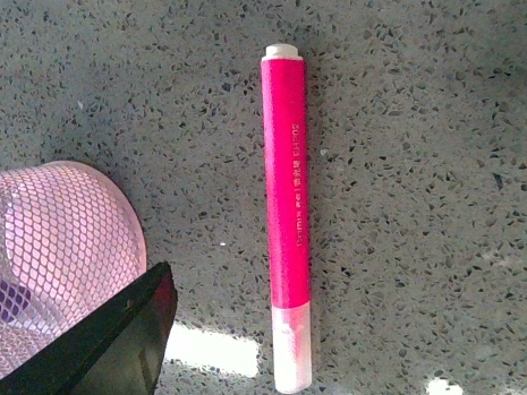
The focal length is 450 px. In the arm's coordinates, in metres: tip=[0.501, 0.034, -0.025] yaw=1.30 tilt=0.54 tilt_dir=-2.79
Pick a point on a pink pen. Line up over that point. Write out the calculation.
Pink pen: at (282, 63)
Going straight down, the gripper lands at: (397, 221)
Error right in the picture ≈ -0.039 m
Error up in the picture ≈ 0.056 m
Picture right, in the arm's axes = (cos(yaw), sin(yaw)) = (cos(1.30), sin(1.30)) = (0.267, 0.964)
Picture up, in the arm's axes = (-sin(yaw), cos(yaw)) = (-0.964, 0.267)
Move = error right · picture right + error up · picture up = -0.039 · (0.267, 0.964) + 0.056 · (-0.964, 0.267) = (-0.064, -0.023) m
New position = tip + move = (0.501, 0.034) + (-0.064, -0.023) = (0.437, 0.011) m
Length of the move = √((-0.064)² + (-0.023)²) = 0.068 m
Lined up already (within 0.02 m)? 0.068 ≥ 0.02, so no
